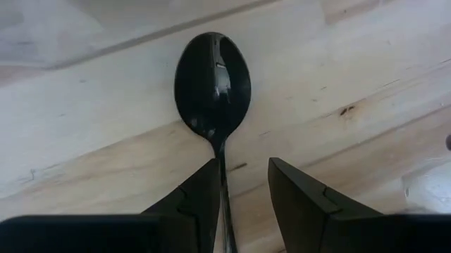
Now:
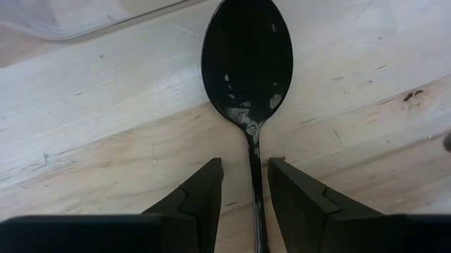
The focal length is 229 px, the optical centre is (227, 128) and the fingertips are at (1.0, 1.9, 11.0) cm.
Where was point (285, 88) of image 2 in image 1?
[244, 108]
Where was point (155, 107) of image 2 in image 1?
[132, 125]
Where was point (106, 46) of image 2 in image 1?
[86, 72]
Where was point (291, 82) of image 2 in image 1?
[250, 101]
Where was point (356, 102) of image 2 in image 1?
[303, 116]
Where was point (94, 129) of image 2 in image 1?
[78, 146]
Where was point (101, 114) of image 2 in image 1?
[83, 132]
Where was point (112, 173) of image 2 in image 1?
[96, 183]
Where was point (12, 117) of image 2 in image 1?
out of view
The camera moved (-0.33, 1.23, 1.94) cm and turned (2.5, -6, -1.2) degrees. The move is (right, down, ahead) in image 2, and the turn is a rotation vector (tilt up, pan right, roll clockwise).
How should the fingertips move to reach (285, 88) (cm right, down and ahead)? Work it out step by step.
Same point in image 1: (244, 108)
Lens distortion: small
With the camera's turn undone = (244, 108) rotated by (-2.5, 6, 1.2) degrees = (269, 118)
Parallax in y = 118 − 88 = 30 px
Pixels from centre = 118 − 128 = -10 px
Depth = (focal length × move down − pixels from centre × move ahead) / parallax = (229 × 1.23 − (-10) × 1.94) / 30 = (281.67 − (-19.4)) / 30 = 301.07 / 30 = 10.0 cm
Right of the camera = (x − centre x) × depth / focal length = (285 − 227) × 10.0 / 229 = 2.5 cm
Down from the camera = (y − centre y) × depth / focal length = (88 − 128) × 10.0 / 229 = -1.7 cm
From the fingertips = (right, down, depth) − fingertips = (2.5, -1.7, 10.0) − (1.0, 1.9, 11.0) = (1.5, -3.6, -1.0) cm
If I closed now, would that point be between the fingertips? no
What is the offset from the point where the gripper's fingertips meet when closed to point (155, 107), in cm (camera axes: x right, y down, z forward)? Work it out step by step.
Same point in image 1: (132, 125)
Lens distortion: small
With the camera's turn undone = (132, 125) rotated by (-2.5, 6, 1.2) degrees = (159, 133)
Parallax in y = 133 − 107 = 26 px
Pixels from centre = 133 − 128 = 5 px
Depth = (focal length × move down − pixels from centre × move ahead) / parallax = (229 × 1.23 − 5 × 1.94) / 26 = (281.67 − 9.7) / 26 = 271.97 / 26 = 10.5 cm
Right of the camera = (x − centre x) × depth / focal length = (155 − 227) × 10.5 / 229 = -3.3 cm
Down from the camera = (y − centre y) × depth / focal length = (107 − 128) × 10.5 / 229 = -1.0 cm
From the fingertips = (right, down, depth) − fingertips = (-3.3, -1.0, 10.5) − (1.0, 1.9, 11.0) = (-4.3, -2.9, -0.5) cm
If I closed now, would that point be between the fingertips? no
